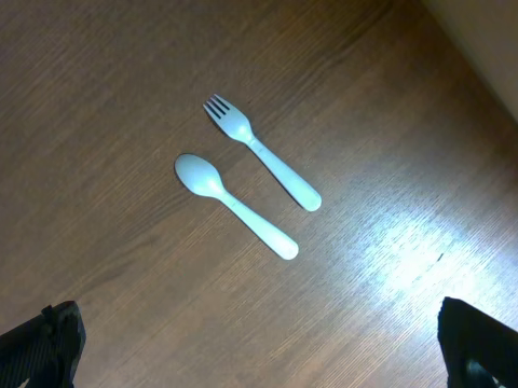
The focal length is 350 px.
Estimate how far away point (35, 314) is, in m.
0.356
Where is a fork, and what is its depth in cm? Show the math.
Position in the image: (227, 116)
Opposite edges: (210, 99), (317, 207)
Size in the image = √((317 − 210)² + (207 − 99)²) = 152 px
Real size ≈ 15.8 cm
Depth = focal length × real size ÷ size in the image = 350 × 15.8 ÷ 152 = 36.4 cm
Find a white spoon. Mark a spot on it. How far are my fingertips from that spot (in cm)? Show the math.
Where the fingertips would meet: at (250, 321), depth ≈ 9.5 cm
White spoon: at (198, 174), depth ≈ 35.3 cm
Forward = object depth − fingertip depth = 35.3 − 9.5 = 25.8 cm
Right of the fingertips ≈ -5.4 cm
Down from the fingertips ≈ -5.4 cm
Distance = √(forward² + right² + down²) = √(25.8² + (-5.4)² + (-5.4)²) = 26.9 cm
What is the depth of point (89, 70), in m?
0.339
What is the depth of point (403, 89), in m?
0.378
